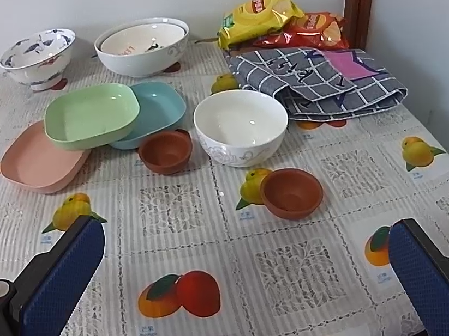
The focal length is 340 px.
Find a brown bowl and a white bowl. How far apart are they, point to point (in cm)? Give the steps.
Brown bowl: at (292, 194), depth ≈ 39.2 cm
White bowl: at (240, 127), depth ≈ 47.8 cm
Gap across the image ≈ 10.0 cm
Depth gap = 47.8 − 39.2 = 8.6 cm
Straight-line distance = √(gap across the image² + depth gap²) = √(10.0² + 8.6²) = 13.2 cm
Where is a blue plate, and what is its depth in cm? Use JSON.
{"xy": [162, 105], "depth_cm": 54.2}
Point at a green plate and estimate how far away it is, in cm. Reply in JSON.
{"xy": [98, 115], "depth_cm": 47.8}
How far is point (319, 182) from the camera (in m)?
0.42
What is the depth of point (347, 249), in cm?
34.2
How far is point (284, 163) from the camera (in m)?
0.45
